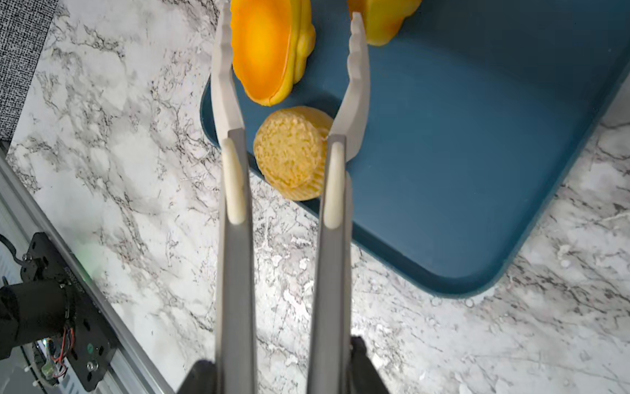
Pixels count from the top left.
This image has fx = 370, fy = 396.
The camera is separated from pixel x=501, y=121 by twenty-four centimetres.
Between pixel x=468, y=77 and pixel x=4, y=327, the more distant from the lens is pixel x=4, y=327.
Pixel x=421, y=0 appears at a camera distance of twenty-four centimetres.
